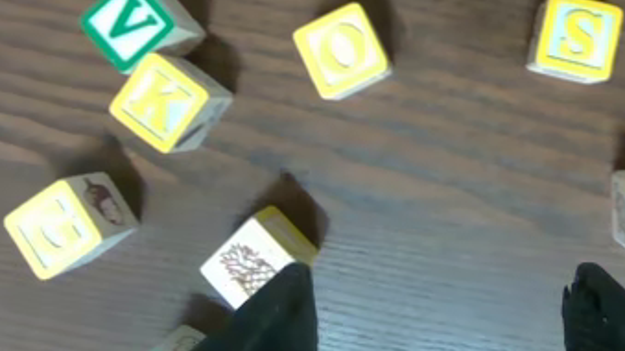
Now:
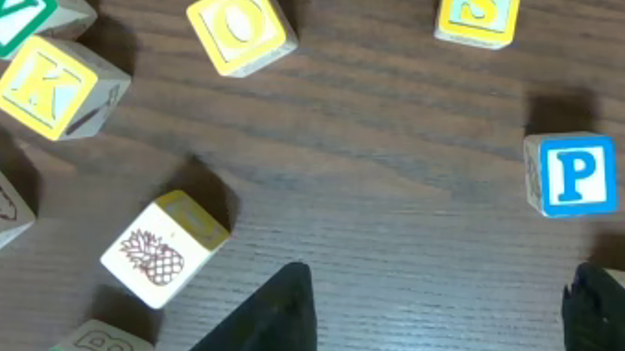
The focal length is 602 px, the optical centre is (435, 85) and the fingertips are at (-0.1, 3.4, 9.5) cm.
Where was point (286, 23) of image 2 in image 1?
[385, 49]
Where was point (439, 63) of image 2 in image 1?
[530, 95]
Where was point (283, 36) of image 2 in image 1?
[383, 62]
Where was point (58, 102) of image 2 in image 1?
[170, 116]
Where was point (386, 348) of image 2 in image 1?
out of view
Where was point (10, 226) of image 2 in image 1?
[118, 230]
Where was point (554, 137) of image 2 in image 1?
out of view
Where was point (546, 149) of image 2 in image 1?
out of view
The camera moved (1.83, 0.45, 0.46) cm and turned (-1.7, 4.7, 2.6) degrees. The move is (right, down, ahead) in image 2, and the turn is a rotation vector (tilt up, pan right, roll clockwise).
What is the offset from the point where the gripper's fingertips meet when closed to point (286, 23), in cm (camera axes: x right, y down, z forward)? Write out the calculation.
In image 1: (385, 49)
Lens distortion: small
With the camera's turn undone = (385, 49) rotated by (1.7, -4.7, -2.6) degrees = (333, 34)
Parallax in x = 333 - 286 = 47 px
Pixels from centre = 333 - 435 = -102 px
Depth = (focal length * move right - pixels from centre * move ahead) / parallax = (602 * 1.83 - (-102) * 0.46) / 47 = (1101.66 - (-46.92)) / 47 = 1148.58 / 47 = 24.4 cm
Right of the camera = (x - centre x) * depth / focal length = (286 - 435) * 24.4 / 602 = -6.0 cm
Down from the camera = (y - centre y) * depth / focal length = (23 - 85) * 24.4 / 602 = -2.5 cm
From the fingertips = (right, down, depth) - fingertips = (-6.0, -2.5, 24.4) - (-0.1, 3.4, 9.5) = (-5.9, -5.9, 14.9) cm
Between the fingers? no
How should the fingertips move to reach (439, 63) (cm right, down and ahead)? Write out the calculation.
In image 1: (530, 95)
Lens distortion: small
With the camera's turn undone = (530, 95) rotated by (1.7, -4.7, -2.6) degrees = (480, 74)
Parallax in x = 480 - 439 = 41 px
Pixels from centre = 480 - 435 = 45 px
Depth = (focal length * move right - pixels from centre * move ahead) / parallax = (602 * 1.83 - 45 * 0.46) / 41 = (1101.66 - 20.7) / 41 = 1080.96 / 41 = 26.4 cm
Right of the camera = (x - centre x) * depth / focal length = (439 - 435) * 26.4 / 602 = 0.2 cm
Down from the camera = (y - centre y) * depth / focal length = (63 - 85) * 26.4 / 602 = -1.0 cm
From the fingertips = (right, down, depth) - fingertips = (0.2, -1.0, 26.4) - (-0.1, 3.4, 9.5) = (0.3, -4.4, 16.9) cm
Between the fingers? no
